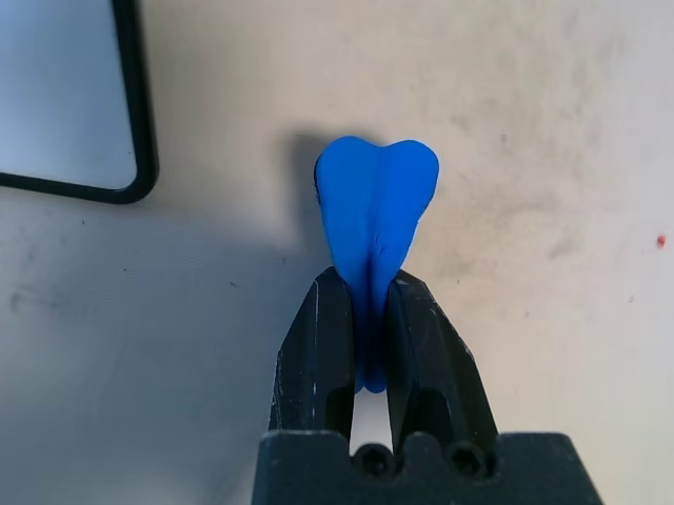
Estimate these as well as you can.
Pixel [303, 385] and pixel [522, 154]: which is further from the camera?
pixel [522, 154]

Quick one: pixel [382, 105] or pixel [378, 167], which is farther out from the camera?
pixel [382, 105]

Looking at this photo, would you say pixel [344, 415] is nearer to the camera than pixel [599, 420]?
yes

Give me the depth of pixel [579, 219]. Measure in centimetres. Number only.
13.8

